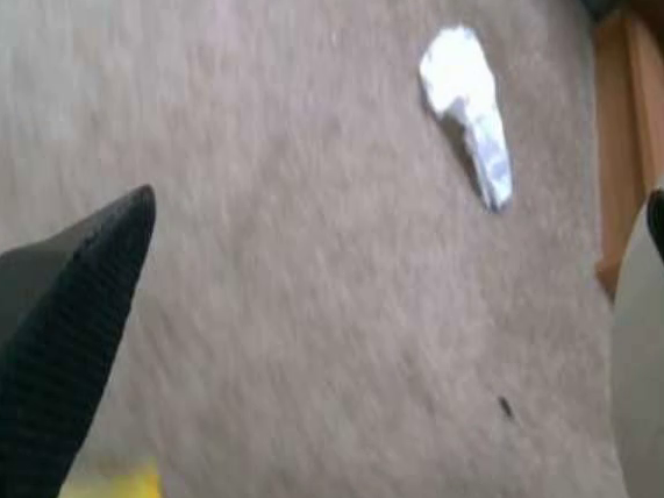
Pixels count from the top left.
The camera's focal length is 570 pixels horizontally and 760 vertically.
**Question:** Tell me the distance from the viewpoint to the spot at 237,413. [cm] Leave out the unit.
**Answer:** 23.2

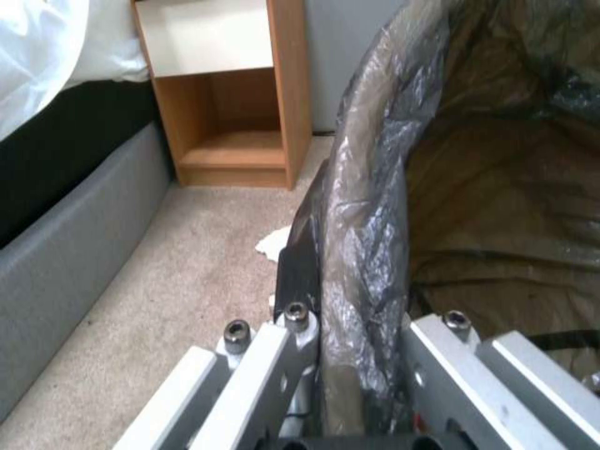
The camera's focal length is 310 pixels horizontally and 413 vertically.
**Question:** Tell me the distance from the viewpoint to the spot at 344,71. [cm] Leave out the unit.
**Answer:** 106.1

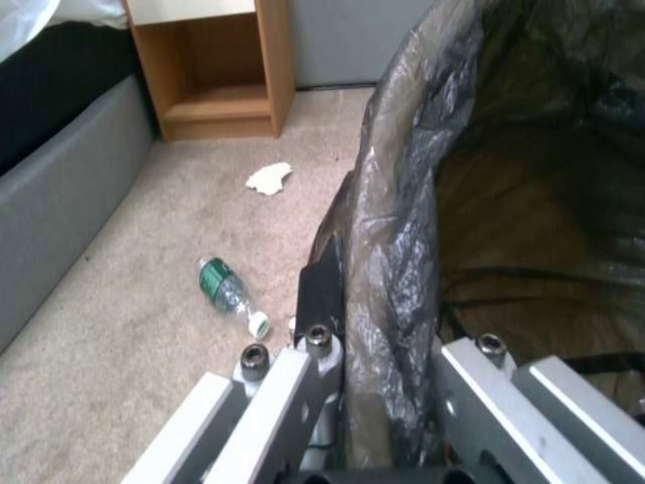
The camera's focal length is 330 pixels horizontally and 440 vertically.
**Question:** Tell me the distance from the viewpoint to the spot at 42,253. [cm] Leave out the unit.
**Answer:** 65.0

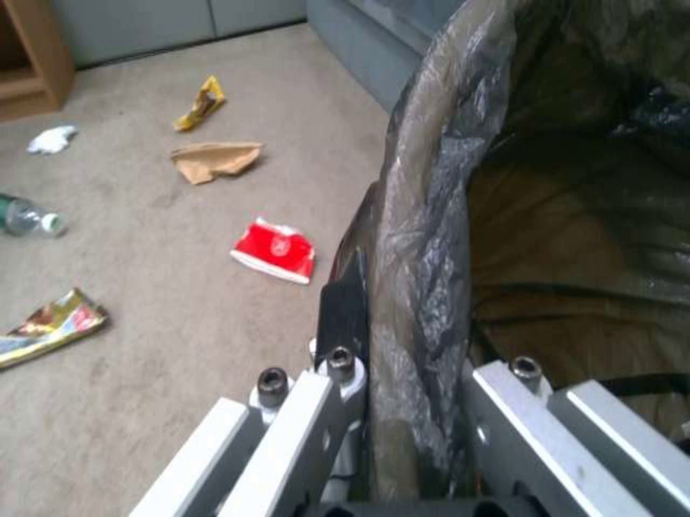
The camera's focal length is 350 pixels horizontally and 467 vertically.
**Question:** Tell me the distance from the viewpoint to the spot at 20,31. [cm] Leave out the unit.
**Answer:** 103.1

